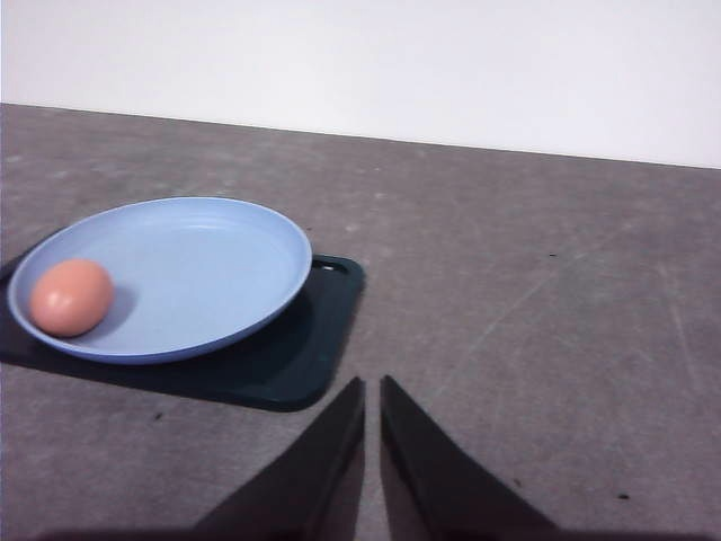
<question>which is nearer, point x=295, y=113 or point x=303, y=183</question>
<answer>point x=303, y=183</answer>
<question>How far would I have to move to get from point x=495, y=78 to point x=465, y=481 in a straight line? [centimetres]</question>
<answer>about 67 cm</answer>
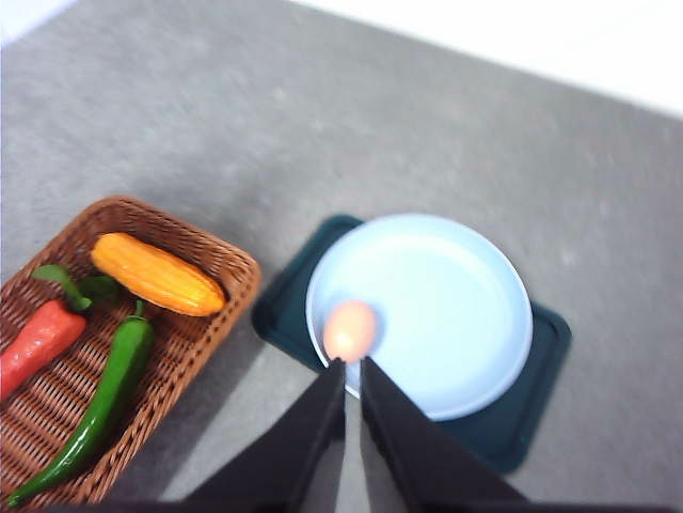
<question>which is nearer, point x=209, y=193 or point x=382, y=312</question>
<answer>point x=382, y=312</answer>
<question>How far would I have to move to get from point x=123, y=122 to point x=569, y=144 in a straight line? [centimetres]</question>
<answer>about 56 cm</answer>
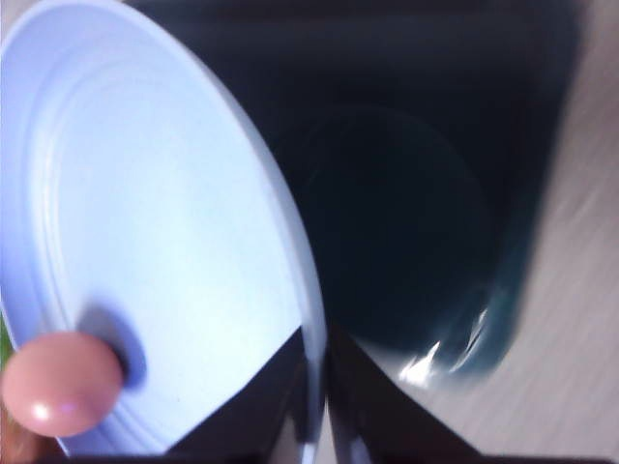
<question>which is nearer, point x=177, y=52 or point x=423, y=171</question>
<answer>point x=177, y=52</answer>
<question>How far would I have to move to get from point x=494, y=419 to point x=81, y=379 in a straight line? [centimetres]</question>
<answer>about 17 cm</answer>
